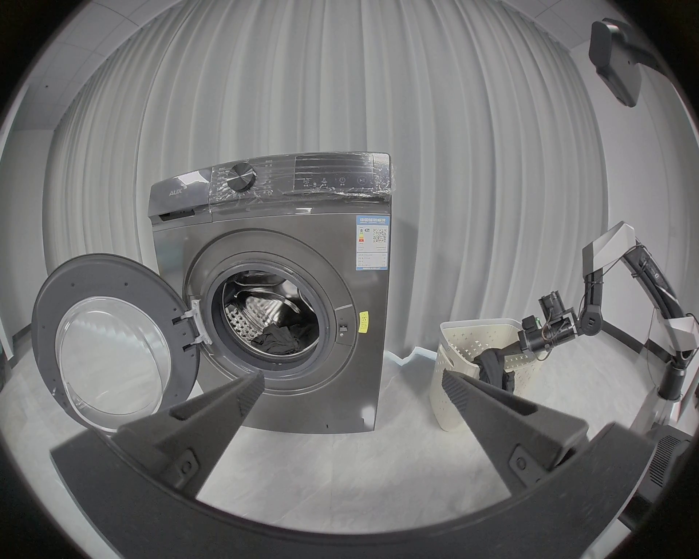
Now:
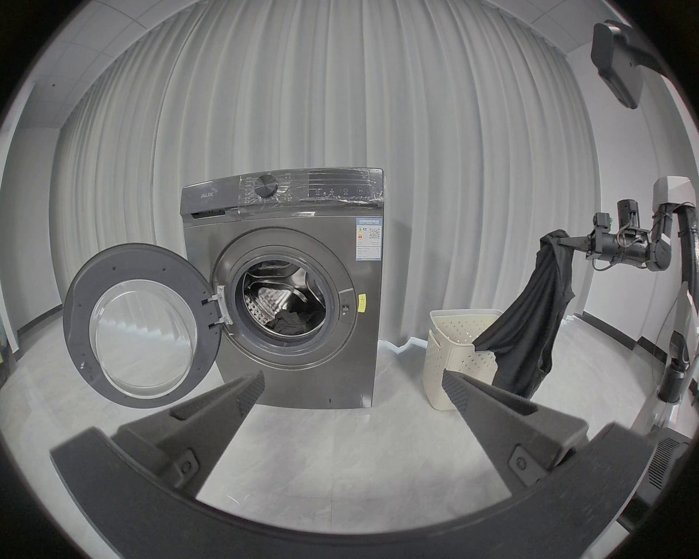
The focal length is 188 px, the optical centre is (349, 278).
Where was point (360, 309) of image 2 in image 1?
[362, 329]
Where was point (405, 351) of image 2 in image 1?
[409, 363]
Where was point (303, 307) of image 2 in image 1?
[296, 318]
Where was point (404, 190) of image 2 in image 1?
[409, 185]
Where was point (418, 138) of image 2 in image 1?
[424, 128]
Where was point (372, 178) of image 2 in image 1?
[377, 164]
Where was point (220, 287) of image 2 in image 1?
[194, 302]
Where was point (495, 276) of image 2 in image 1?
[506, 280]
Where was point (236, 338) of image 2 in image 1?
[217, 359]
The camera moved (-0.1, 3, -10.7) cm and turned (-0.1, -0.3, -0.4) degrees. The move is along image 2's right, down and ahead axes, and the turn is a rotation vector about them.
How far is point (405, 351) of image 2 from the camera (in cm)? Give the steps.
Same point in image 1: (409, 363)
Lens distortion: too large to triangulate
Depth ≈ 105.6 cm
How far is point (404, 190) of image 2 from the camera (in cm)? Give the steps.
Same point in image 1: (409, 185)
Lens distortion: too large to triangulate
Depth ≈ 85.6 cm
